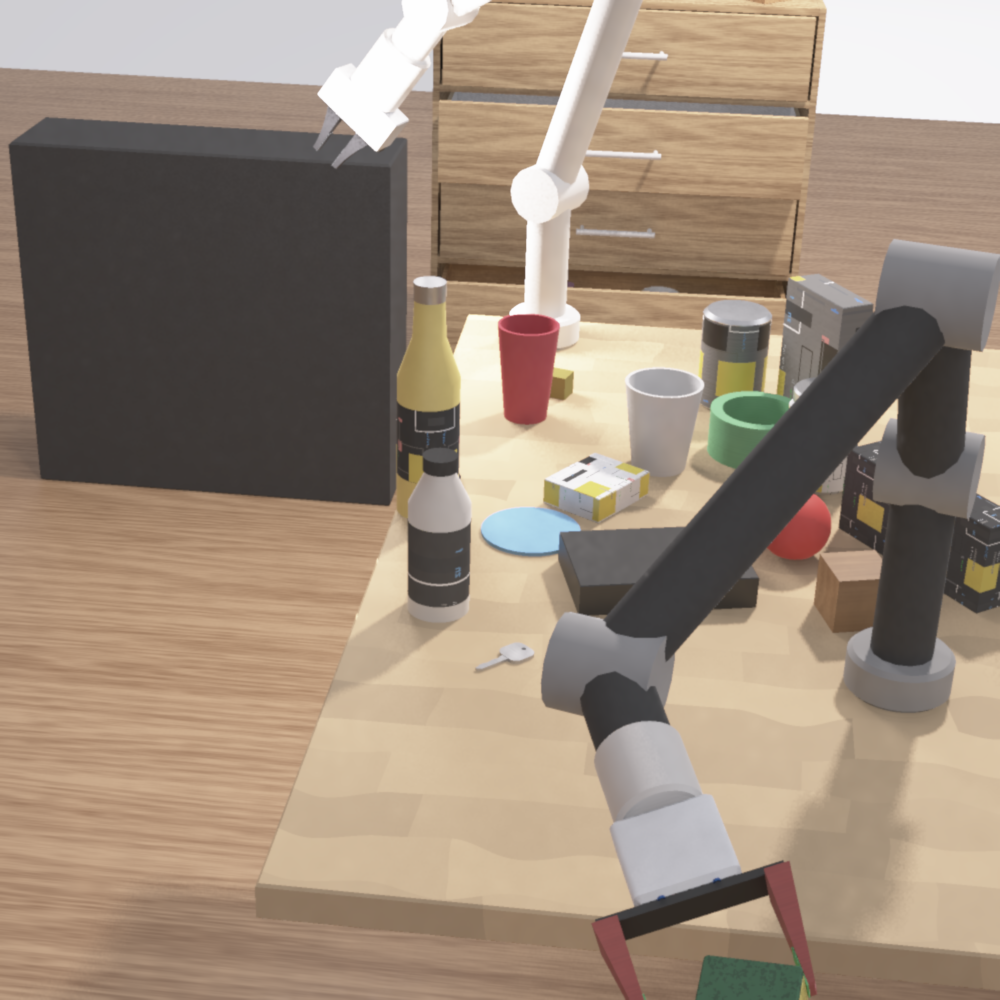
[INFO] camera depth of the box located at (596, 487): 170cm
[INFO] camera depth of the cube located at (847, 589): 150cm
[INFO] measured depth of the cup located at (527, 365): 186cm
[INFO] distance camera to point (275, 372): 314cm
